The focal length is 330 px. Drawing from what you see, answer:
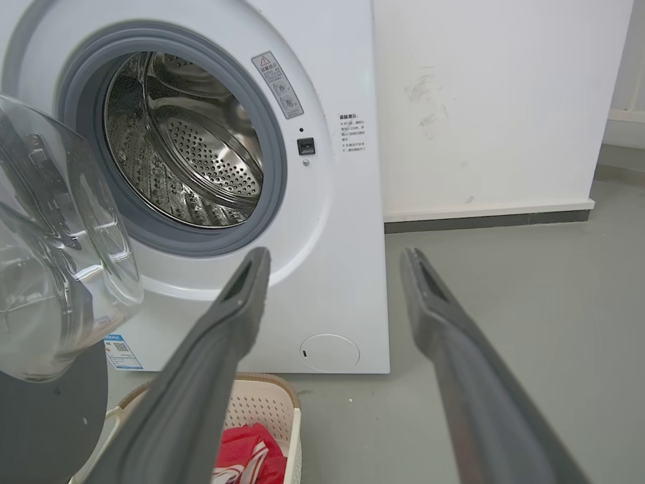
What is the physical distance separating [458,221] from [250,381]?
33.18 inches

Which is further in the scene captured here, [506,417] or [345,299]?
[345,299]

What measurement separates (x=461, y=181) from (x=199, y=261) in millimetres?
819

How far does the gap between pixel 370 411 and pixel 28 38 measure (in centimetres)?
78.1

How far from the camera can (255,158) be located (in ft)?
2.785

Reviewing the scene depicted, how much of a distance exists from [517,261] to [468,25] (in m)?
0.640

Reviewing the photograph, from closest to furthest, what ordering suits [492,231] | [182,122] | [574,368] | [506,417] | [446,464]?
[506,417] < [446,464] < [574,368] < [182,122] < [492,231]

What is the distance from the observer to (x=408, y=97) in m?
0.921

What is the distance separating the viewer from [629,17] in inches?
29.73

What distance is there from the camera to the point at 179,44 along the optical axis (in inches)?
15.62

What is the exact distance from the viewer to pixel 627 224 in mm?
997

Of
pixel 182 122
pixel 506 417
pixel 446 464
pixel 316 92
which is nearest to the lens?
pixel 506 417

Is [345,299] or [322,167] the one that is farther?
[345,299]

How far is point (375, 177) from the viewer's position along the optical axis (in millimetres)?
438

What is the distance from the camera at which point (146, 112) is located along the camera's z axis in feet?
2.618

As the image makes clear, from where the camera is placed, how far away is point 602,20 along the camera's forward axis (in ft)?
2.528

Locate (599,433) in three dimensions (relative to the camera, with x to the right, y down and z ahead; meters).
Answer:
(0.462, 0.321, 0.529)

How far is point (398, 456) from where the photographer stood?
1.820 feet

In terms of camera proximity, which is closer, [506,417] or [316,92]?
[506,417]

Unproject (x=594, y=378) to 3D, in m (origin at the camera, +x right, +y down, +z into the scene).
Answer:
(0.516, 0.260, 0.607)

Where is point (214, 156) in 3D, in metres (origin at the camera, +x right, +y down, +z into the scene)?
(-0.279, -0.219, 0.858)

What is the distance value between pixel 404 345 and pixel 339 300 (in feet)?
0.895

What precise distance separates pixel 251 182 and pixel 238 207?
0.248 feet
